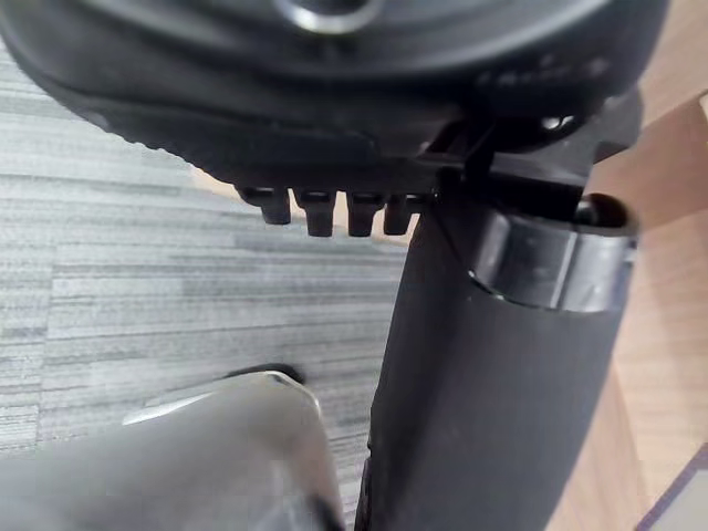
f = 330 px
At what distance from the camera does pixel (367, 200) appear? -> 11.7 centimeters
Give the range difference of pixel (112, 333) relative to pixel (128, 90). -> 42.7 centimeters
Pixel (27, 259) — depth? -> 45.4 centimeters
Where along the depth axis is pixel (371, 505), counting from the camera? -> 6.2 centimeters
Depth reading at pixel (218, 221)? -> 54.9 centimeters
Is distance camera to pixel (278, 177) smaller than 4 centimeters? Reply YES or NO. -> NO
